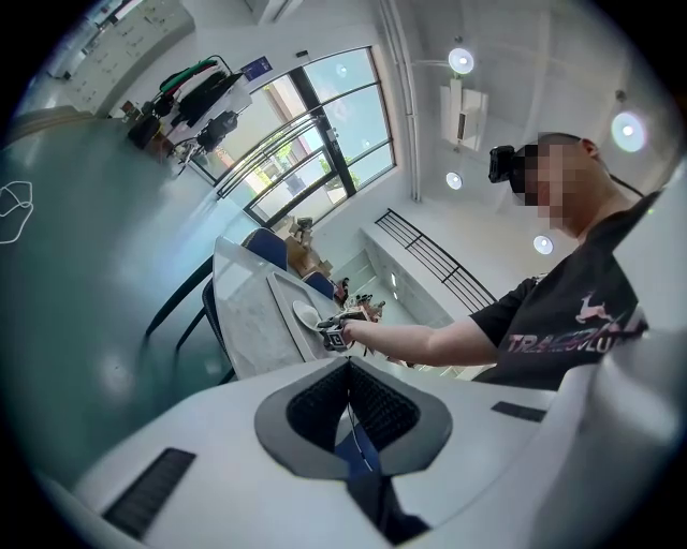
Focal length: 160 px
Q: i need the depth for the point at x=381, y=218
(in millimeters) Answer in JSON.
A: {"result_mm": 5480}
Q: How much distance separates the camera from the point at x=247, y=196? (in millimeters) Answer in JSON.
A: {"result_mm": 3127}
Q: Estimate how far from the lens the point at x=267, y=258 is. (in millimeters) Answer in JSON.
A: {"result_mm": 756}
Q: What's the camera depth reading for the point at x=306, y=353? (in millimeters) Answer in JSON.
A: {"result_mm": 441}
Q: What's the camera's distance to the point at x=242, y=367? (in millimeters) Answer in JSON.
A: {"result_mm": 246}
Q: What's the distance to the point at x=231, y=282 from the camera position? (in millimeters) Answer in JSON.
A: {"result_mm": 389}
